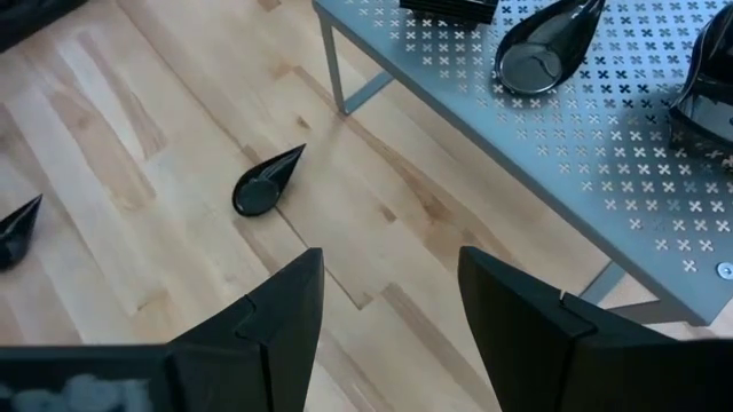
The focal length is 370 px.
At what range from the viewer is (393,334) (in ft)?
1.12

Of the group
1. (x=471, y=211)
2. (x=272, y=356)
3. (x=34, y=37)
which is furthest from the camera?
(x=34, y=37)

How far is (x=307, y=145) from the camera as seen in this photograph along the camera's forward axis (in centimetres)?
41.3

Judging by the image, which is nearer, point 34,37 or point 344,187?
point 344,187

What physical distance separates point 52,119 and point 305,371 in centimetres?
53.7

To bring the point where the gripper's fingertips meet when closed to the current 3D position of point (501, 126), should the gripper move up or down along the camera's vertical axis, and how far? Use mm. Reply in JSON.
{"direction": "up", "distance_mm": 66}

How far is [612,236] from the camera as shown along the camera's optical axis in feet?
0.67

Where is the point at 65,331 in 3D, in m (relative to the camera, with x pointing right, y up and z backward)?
(-0.291, -0.126, -0.361)

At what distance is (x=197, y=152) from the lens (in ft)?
1.38

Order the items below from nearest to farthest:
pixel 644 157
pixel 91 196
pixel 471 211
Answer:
pixel 644 157
pixel 471 211
pixel 91 196

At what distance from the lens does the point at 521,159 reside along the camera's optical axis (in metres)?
0.22

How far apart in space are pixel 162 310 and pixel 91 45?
37.5 cm

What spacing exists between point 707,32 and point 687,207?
0.10m

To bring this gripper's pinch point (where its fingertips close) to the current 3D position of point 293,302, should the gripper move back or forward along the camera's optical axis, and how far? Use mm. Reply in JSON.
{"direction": "back", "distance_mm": 37}

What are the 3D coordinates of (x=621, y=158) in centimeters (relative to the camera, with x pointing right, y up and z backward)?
(15.3, 2.6, -22.0)

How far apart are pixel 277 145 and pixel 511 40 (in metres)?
0.26

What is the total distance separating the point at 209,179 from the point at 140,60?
0.675 ft

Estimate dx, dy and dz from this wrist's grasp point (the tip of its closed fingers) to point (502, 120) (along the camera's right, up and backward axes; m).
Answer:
(0.076, 0.070, -0.125)

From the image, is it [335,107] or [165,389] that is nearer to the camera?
[165,389]

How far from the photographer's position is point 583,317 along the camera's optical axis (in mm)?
66

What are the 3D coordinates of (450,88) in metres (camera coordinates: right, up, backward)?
(0.057, 0.075, -0.246)

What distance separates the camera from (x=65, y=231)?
397 mm

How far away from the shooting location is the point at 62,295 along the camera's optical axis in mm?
373

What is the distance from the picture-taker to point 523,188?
1.242ft

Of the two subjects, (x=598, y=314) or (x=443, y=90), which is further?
(x=443, y=90)

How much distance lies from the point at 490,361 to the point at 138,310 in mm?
379

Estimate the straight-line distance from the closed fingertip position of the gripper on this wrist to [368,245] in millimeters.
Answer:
262
